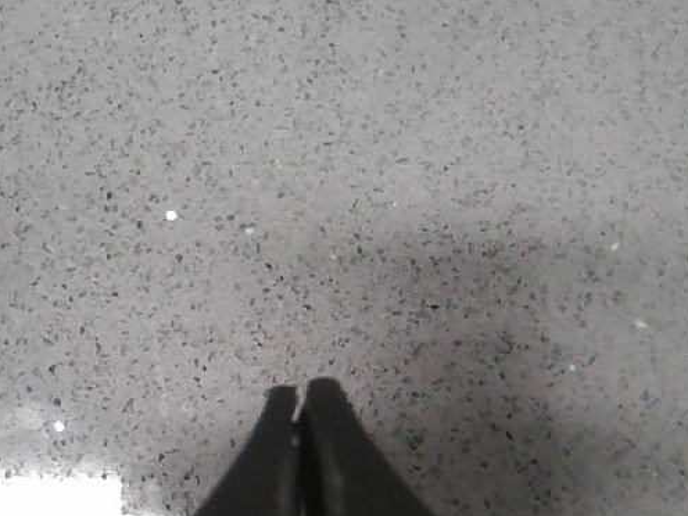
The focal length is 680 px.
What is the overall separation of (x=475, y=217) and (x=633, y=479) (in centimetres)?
10.3

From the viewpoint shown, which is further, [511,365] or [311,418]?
[511,365]

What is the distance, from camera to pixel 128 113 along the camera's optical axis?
0.797 feet

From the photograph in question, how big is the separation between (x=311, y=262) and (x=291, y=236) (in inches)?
0.46

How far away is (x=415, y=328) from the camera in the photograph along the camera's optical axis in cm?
24.1

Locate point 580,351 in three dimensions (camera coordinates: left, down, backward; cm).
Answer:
(-8.2, 3.3, -24.6)

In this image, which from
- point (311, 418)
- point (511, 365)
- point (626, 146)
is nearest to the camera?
point (311, 418)

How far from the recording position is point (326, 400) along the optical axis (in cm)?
10.6

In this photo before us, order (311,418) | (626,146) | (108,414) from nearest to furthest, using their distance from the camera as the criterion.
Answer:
(311,418), (108,414), (626,146)

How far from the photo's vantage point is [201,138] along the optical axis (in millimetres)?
244

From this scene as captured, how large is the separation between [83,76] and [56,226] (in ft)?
0.186

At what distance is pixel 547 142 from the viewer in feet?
0.857

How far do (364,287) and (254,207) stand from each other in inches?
1.90

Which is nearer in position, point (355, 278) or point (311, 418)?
point (311, 418)

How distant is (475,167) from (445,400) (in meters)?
0.085

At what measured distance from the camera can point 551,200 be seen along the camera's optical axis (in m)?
0.257

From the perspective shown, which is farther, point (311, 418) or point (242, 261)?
point (242, 261)

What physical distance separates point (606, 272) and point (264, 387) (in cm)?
12.9

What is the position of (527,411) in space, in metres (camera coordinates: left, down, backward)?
(-0.063, 0.052, -0.240)

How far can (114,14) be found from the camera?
0.820ft

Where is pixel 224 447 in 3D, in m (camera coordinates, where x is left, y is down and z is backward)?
(0.040, 0.062, -0.224)

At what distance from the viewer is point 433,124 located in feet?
0.843

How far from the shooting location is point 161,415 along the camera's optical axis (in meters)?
0.224
